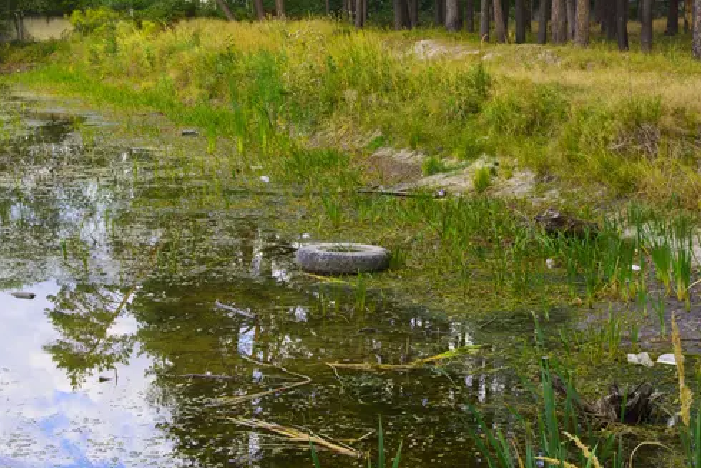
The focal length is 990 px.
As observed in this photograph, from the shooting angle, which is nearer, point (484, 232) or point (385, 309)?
point (385, 309)

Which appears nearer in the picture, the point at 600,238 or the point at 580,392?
the point at 580,392

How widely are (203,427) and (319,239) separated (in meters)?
4.36

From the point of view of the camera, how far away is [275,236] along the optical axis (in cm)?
907

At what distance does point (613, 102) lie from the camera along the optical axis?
10326 mm

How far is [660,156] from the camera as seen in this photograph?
9.35 m

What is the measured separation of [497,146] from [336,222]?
8.89ft

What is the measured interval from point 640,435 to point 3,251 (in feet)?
19.3

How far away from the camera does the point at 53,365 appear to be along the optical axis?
18.5 feet

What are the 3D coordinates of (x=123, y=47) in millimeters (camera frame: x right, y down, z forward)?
(-6888, -5648, 30183)

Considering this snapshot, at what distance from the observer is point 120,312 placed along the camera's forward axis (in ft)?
21.9

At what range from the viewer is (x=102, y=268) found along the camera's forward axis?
786 centimetres

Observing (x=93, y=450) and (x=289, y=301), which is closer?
(x=93, y=450)

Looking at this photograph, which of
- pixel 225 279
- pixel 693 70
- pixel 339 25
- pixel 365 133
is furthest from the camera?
pixel 339 25

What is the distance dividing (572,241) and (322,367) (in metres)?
2.79

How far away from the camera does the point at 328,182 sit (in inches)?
451

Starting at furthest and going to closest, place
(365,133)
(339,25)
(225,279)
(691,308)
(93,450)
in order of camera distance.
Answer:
1. (339,25)
2. (365,133)
3. (225,279)
4. (691,308)
5. (93,450)

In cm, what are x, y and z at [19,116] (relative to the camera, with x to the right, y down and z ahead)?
(-686, -243, 2052)

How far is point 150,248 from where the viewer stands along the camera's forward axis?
8.55m

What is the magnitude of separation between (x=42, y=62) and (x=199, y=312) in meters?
42.6

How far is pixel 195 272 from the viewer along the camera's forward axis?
7766mm

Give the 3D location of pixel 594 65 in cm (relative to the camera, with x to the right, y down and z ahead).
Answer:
(432, -299, 1769)

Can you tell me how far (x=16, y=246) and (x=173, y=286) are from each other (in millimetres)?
2046
